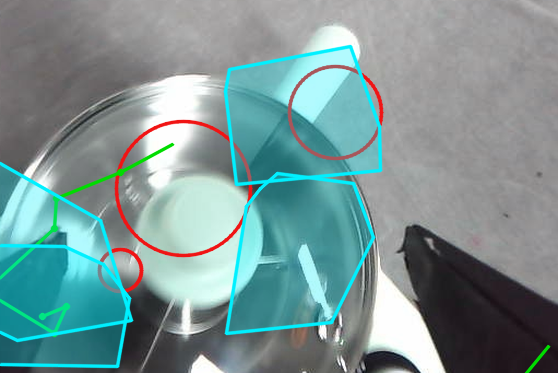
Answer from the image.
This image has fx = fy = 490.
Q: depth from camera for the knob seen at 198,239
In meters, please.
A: Around 0.170 m
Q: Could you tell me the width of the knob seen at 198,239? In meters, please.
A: Around 0.049 m
